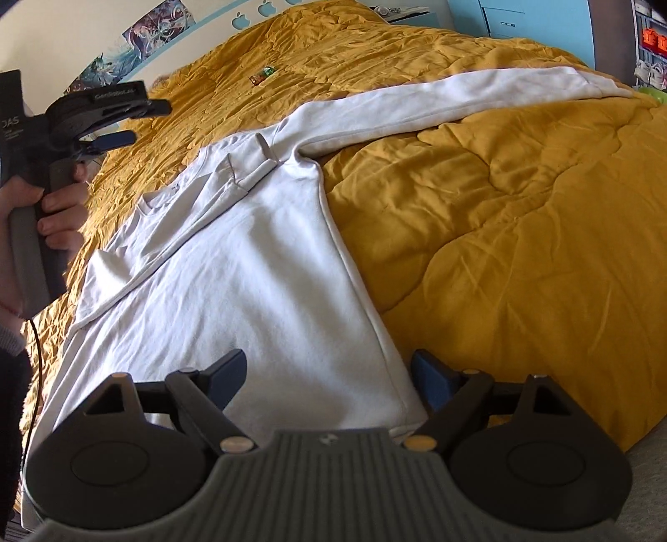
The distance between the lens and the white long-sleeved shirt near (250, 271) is 223 mm.
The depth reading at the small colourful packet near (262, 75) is 934 mm.
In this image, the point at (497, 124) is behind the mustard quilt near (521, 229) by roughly 76 mm.
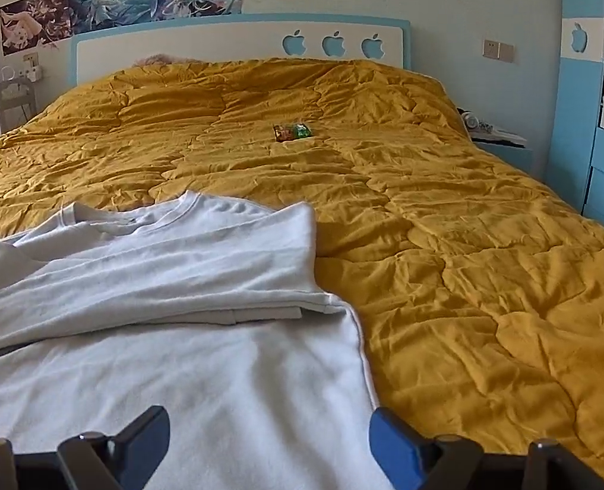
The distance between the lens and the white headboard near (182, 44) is 1748 mm.
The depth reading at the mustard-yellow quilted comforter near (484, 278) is 406 mm.
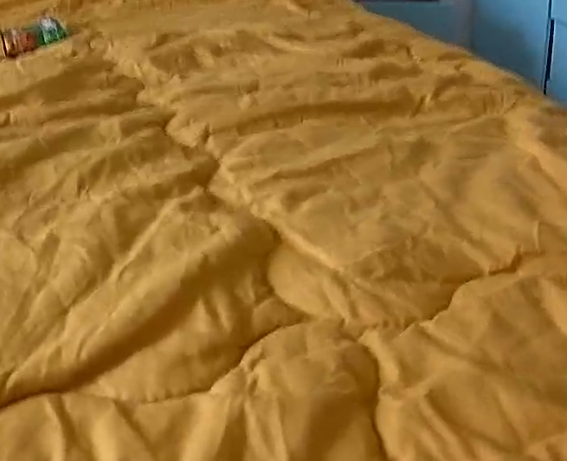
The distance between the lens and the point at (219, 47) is 787 mm.
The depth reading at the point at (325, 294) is 298 mm.
